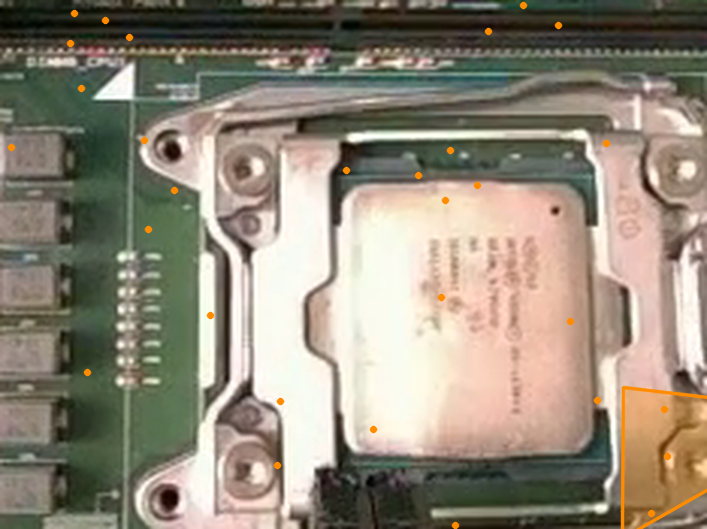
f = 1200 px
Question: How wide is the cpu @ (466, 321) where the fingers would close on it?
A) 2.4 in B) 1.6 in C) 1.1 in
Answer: B) 1.6 in

